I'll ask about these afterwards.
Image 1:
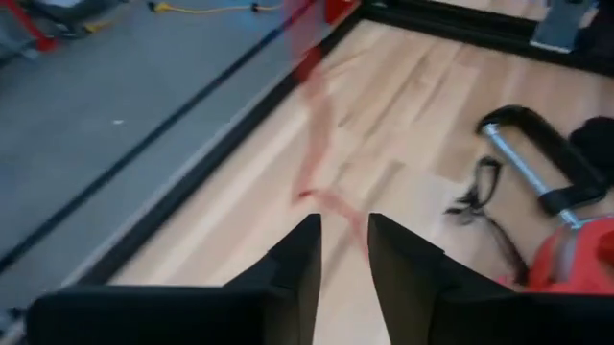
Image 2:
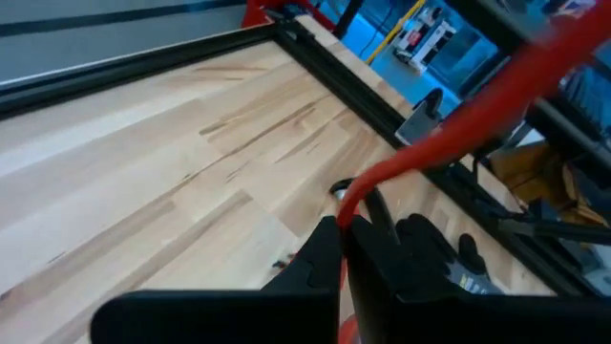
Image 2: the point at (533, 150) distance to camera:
1169mm.
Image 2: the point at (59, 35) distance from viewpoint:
1338mm.
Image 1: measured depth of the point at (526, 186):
346mm.
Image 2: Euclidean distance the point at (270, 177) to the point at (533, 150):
1204mm.
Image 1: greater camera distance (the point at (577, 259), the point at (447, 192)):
The point at (447, 192).
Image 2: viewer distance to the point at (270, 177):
380mm.
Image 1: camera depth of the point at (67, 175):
1459mm.
